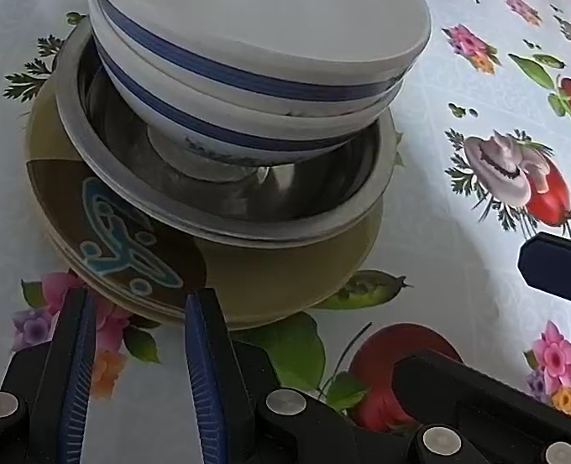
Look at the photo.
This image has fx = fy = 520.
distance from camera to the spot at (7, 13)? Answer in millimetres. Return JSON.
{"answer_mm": 239}
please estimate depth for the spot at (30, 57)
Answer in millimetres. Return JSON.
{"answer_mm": 231}
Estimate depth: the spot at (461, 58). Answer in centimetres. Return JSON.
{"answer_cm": 36.7}
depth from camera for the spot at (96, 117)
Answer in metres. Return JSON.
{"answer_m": 0.167}
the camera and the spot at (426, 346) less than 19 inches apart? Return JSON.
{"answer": true}
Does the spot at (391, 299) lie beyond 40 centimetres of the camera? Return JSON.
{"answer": false}
